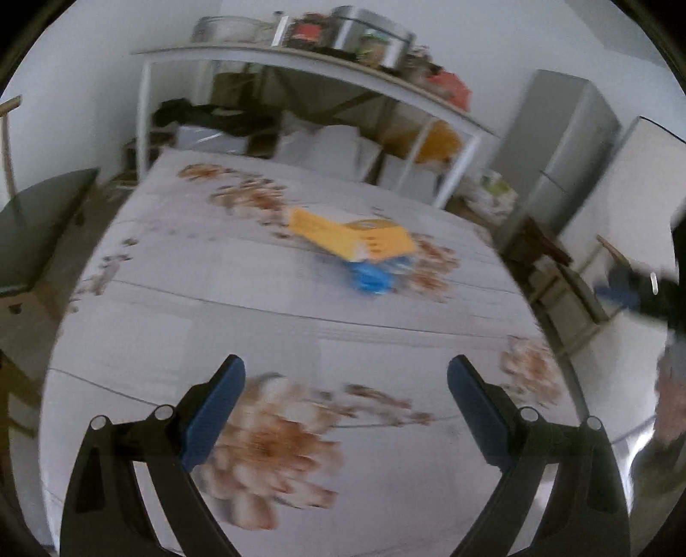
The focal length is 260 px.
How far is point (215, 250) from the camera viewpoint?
0.249 metres

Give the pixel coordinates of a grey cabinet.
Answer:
(566, 142)

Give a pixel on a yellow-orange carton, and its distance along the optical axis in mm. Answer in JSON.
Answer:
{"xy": [343, 238], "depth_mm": 248}

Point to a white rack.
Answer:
[300, 60]

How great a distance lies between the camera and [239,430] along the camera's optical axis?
14.5cm

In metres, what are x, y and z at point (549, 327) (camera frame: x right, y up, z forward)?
(1.340, -0.244, 1.322)

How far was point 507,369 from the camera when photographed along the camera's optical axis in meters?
0.265

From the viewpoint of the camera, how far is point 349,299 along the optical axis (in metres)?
0.262

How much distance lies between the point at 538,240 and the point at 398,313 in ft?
4.588

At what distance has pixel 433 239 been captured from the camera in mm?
429

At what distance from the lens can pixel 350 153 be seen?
1156mm

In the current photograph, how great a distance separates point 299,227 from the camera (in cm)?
29.6

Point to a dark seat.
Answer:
[39, 223]

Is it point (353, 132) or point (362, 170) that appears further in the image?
point (362, 170)

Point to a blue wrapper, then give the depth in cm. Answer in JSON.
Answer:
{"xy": [371, 277], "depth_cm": 26.0}

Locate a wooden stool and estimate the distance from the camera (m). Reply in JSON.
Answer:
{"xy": [553, 266], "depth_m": 1.043}

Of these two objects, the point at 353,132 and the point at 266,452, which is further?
the point at 353,132

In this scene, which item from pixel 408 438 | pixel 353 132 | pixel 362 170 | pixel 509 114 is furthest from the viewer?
pixel 509 114

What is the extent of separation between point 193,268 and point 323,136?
1087 millimetres

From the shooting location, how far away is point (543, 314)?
1.352m

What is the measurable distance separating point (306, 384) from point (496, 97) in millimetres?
2262

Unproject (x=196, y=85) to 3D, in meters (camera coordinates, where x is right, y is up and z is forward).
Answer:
(-0.900, 1.250, 1.063)

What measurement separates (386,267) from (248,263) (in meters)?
0.141
